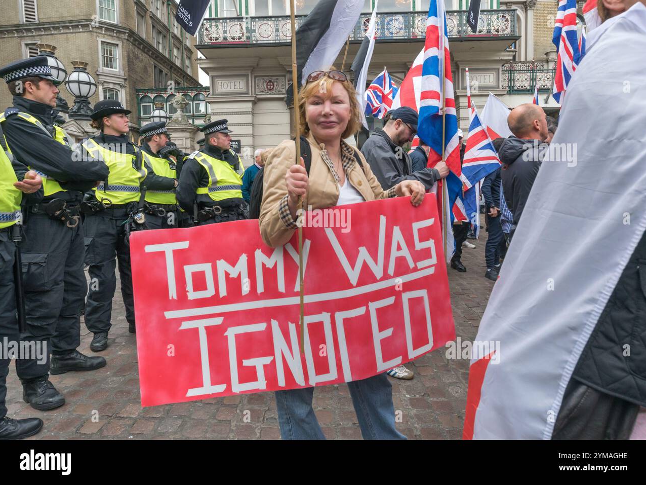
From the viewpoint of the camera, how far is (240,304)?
6.93ft

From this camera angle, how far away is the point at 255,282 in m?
2.11

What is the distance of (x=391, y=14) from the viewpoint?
658 inches

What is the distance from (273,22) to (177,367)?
16902 mm

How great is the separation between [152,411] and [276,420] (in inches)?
38.8

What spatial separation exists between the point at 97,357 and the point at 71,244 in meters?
1.19

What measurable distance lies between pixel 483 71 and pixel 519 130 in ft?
47.6

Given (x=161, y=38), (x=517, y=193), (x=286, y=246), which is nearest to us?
(x=286, y=246)

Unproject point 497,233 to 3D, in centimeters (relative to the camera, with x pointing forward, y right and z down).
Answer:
(784, 310, -16)

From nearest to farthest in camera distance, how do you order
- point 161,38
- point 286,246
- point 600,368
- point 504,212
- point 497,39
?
point 600,368, point 286,246, point 504,212, point 497,39, point 161,38

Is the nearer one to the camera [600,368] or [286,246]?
[600,368]

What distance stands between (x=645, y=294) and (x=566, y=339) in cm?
23

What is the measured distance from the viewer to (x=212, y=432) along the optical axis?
10.0 feet

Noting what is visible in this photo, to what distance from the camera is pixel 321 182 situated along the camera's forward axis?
1.97 metres

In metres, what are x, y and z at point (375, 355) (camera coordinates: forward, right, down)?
(2.17, 0.26, 0.55)

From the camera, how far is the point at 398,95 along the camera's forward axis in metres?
5.89

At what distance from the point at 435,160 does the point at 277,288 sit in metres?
2.45

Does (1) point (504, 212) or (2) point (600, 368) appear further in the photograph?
(1) point (504, 212)

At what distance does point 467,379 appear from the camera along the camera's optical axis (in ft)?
12.5

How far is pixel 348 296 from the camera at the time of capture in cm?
213

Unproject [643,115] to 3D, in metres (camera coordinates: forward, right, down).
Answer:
(1.14, 0.83, -0.33)

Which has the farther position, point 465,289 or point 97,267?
point 465,289

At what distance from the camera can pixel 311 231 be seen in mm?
2049
